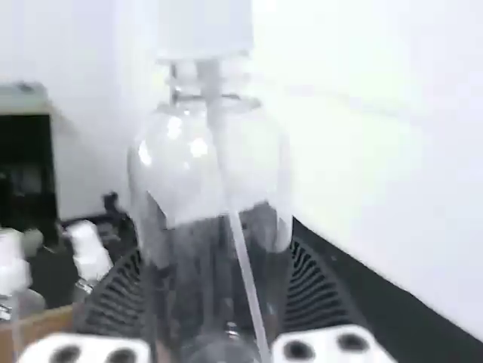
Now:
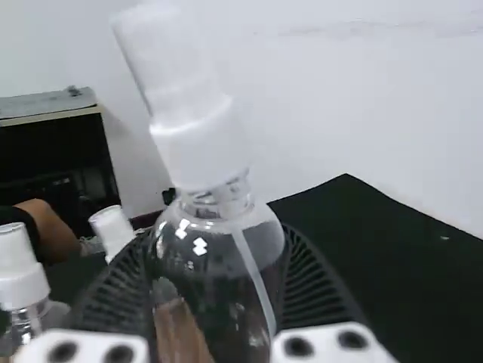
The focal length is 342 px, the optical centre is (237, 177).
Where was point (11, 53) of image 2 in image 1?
out of view
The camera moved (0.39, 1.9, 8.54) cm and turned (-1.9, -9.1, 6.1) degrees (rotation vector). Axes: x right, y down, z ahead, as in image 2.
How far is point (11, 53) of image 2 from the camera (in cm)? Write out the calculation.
Same point in image 1: out of view, so can't triangulate
Depth by eye ~ 132.9 cm
